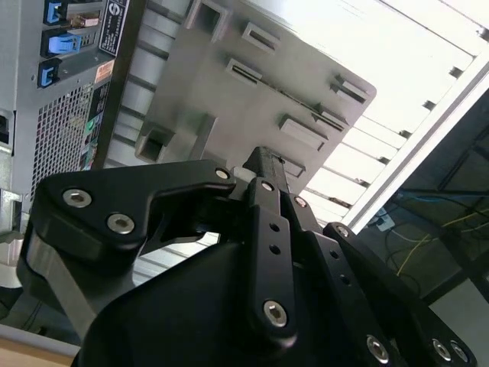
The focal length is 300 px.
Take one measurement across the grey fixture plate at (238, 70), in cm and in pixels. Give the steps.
Real span ≈ 21.4 cm
Opposite edges: (166, 65), (333, 149)
Span in the image = sqrt((333 - 166)^2 + (149 - 65)^2) = 187 px
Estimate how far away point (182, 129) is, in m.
0.362
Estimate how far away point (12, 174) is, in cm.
21.2
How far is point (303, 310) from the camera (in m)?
0.079
